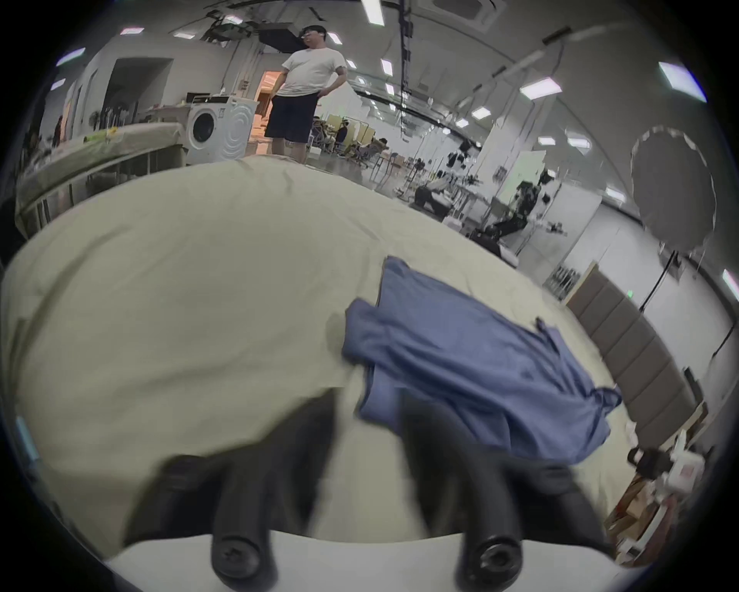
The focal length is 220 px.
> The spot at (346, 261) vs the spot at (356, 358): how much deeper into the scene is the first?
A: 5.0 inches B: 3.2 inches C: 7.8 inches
A
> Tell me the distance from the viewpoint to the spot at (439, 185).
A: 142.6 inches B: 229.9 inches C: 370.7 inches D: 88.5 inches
A
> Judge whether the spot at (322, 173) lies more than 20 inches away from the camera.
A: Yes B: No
A
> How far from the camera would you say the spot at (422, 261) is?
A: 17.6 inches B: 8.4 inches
A
